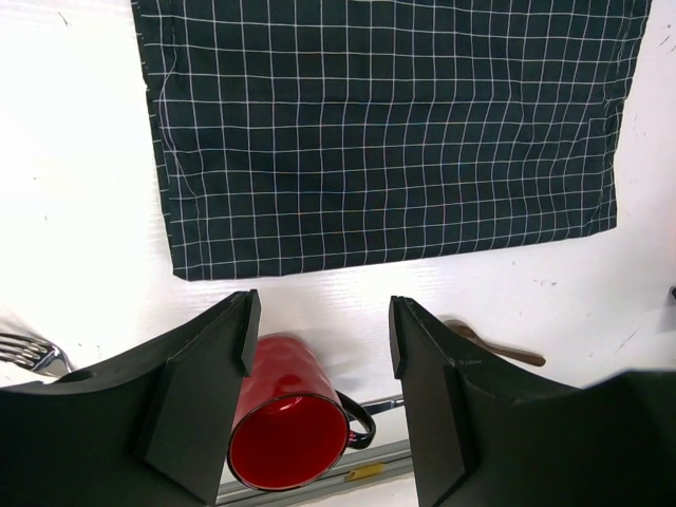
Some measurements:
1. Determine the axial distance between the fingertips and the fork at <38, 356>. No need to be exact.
5cm.
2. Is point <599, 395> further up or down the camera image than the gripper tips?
Down.
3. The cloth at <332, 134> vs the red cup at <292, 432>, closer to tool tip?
The cloth.
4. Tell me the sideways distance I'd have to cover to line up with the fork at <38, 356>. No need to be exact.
Left: 21cm.
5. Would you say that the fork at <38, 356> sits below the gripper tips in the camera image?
Yes.
